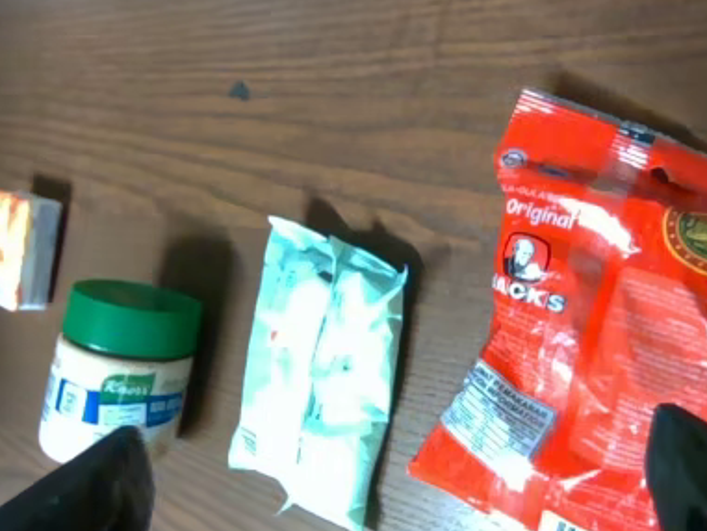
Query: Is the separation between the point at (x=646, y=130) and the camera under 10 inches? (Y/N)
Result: Y.
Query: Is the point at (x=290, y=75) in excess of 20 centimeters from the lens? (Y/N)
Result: Y.
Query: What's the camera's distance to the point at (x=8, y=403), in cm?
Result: 44.7 centimeters.
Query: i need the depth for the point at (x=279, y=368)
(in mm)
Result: 269 millimeters.
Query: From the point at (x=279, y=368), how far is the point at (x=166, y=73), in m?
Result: 0.208 meters.
